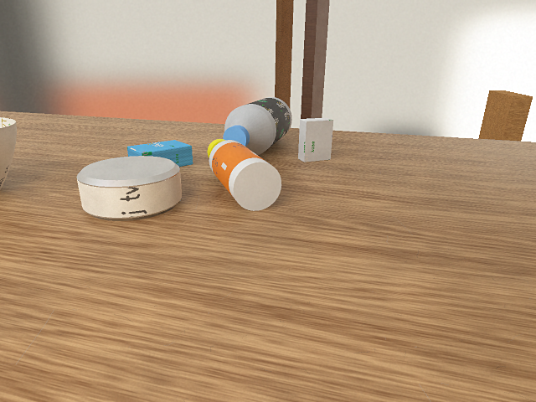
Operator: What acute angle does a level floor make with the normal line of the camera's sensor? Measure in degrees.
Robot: approximately 21 degrees
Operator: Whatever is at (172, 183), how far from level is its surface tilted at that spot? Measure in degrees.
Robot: approximately 90 degrees
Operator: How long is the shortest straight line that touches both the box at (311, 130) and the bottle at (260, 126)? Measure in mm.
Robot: approximately 33 millimeters
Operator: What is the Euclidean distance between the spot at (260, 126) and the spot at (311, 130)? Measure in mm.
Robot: approximately 65 millimeters
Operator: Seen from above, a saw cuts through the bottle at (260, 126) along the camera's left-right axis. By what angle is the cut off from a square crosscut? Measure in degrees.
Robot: approximately 15 degrees
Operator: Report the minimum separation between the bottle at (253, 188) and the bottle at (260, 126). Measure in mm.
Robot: approximately 8 millimeters
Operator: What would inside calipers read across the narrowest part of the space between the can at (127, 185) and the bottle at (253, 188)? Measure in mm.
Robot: approximately 36 millimeters
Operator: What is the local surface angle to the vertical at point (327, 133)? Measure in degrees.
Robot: approximately 0 degrees
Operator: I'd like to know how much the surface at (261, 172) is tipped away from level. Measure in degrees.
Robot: approximately 90 degrees
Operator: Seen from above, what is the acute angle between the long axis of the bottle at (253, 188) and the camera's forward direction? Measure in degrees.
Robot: approximately 21 degrees
